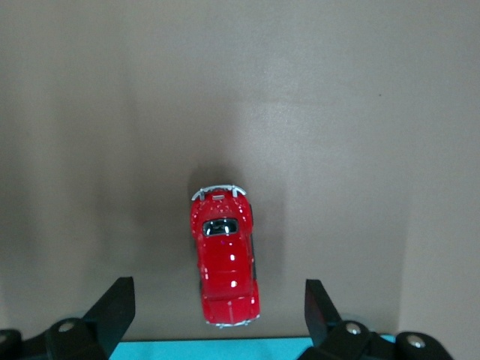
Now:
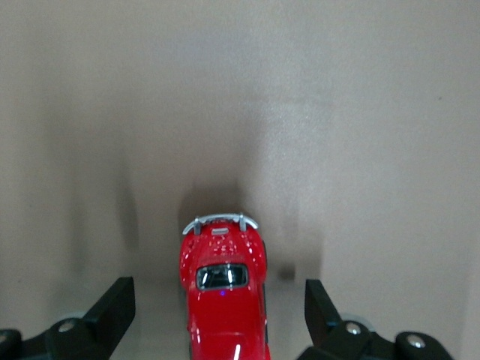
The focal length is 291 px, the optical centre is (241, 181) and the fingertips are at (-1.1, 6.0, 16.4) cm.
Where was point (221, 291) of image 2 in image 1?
[220, 239]
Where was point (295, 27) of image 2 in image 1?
[269, 46]
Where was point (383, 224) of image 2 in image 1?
[340, 190]
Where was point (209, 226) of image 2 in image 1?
[210, 193]
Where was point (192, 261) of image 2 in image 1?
[199, 218]
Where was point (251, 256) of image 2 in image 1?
[241, 215]
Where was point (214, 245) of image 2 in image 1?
[214, 207]
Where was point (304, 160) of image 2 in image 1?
[279, 145]
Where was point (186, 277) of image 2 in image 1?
[195, 230]
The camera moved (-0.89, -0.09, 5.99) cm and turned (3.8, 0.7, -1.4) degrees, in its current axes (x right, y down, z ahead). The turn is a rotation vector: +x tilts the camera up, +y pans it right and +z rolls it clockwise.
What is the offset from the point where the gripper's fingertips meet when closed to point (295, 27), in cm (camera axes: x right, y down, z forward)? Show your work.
Same point in image 1: (269, 46)
Lens distortion: small
With the camera's turn undone = (269, 46) rotated by (-3.8, -0.7, 1.4) degrees = (268, 70)
Disparity in y = 70 - 27 = 43 px
Pixels from centre = 70 - 181 = -111 px
Depth = (focal length × move down - pixels from centre × move ahead) / disparity = (291 × (-0.09) - (-111) × 5.99) / 43 = (-26.19 - (-664.89)) / 43 = 638.7 / 43 = 14.9 cm
Right of the camera = (x - centre x) × depth / focal length = (295 - 241) × 14.9 / 291 = 2.8 cm
Down from the camera = (y - centre y) × depth / focal length = (27 - 181) × 14.9 / 291 = -7.9 cm
From the fingertips = (right, down, depth) - fingertips = (2.8, -7.9, 14.9) - (-1.1, 6.0, 16.4) = (3.9, -13.9, -1.5) cm
If I closed now, would that point be between the fingertips? no
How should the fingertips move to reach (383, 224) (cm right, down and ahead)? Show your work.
Same point in image 1: (340, 190)
Lens distortion: small
With the camera's turn undone = (340, 190) rotated by (-3.8, -0.7, 1.4) degrees = (336, 212)
Disparity in x = 336 - 383 = -47 px
Pixels from centre = 336 - 241 = 95 px
Depth = (focal length × move right - pixels from centre × move ahead) / disparity = (291 × (-0.89) - 95 × 5.99) / (-47) = (-258.99 - 569.05) / (-47) = -828.04 / (-47) = 17.6 cm
Right of the camera = (x - centre x) × depth / focal length = (383 - 241) × 17.6 / 291 = 8.6 cm
Down from the camera = (y - centre y) × depth / focal length = (224 - 181) × 17.6 / 291 = 2.6 cm
From the fingertips = (right, down, depth) - fingertips = (8.6, 2.6, 17.6) - (-1.1, 6.0, 16.4) = (9.7, -3.4, 1.2) cm
If I closed now, would that point be between the fingertips? no
